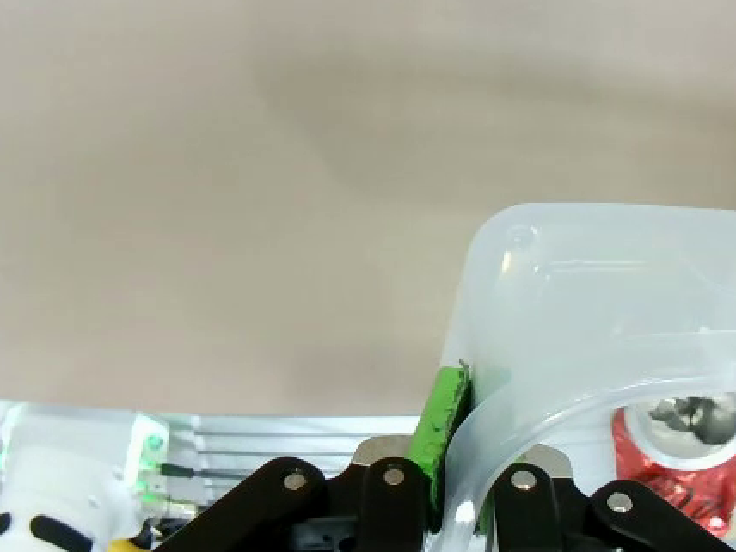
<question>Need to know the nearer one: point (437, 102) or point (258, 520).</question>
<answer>Should be point (258, 520).</answer>
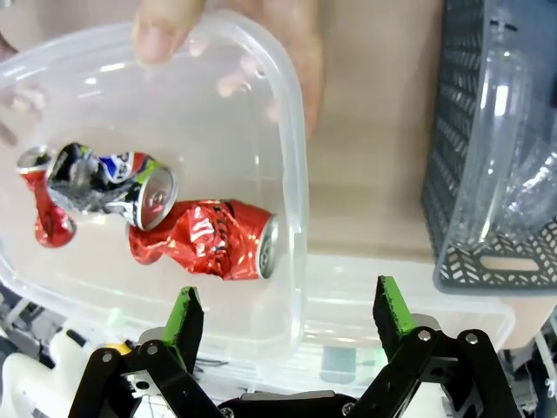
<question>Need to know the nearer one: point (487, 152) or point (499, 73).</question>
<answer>Should be point (499, 73).</answer>
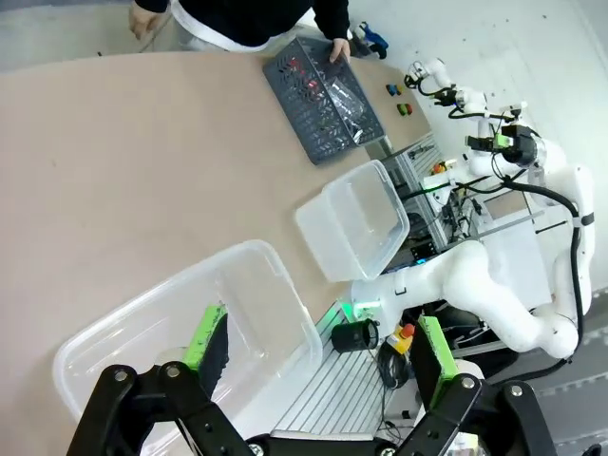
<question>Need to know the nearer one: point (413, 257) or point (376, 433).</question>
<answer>Should be point (376, 433).</answer>
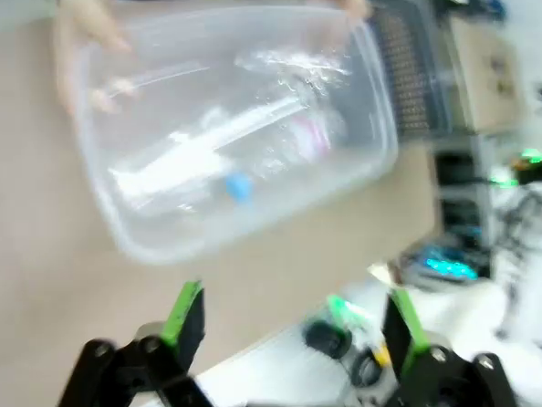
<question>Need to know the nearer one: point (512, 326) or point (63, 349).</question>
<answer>Should be point (63, 349).</answer>
